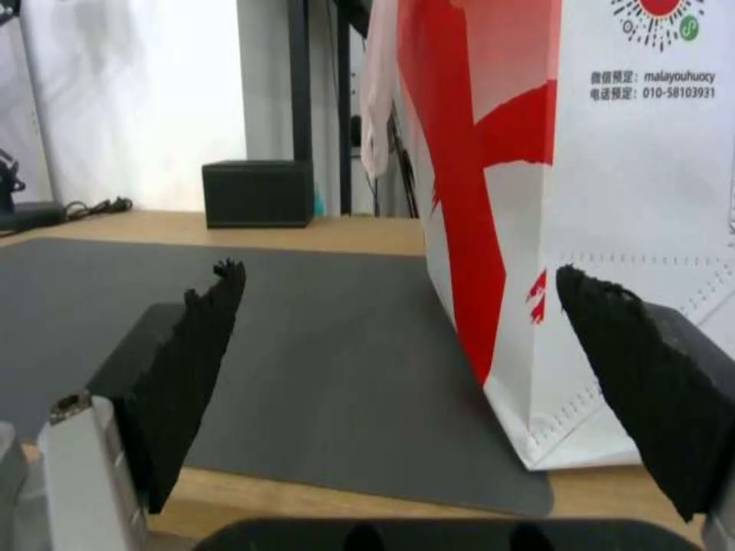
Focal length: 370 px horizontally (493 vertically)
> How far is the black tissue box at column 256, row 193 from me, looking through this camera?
29 inches
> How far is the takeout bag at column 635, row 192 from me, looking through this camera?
7 inches
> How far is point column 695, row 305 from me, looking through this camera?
8 inches
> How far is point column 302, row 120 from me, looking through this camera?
37 inches
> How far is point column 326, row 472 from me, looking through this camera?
9 inches
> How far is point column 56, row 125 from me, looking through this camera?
37 inches
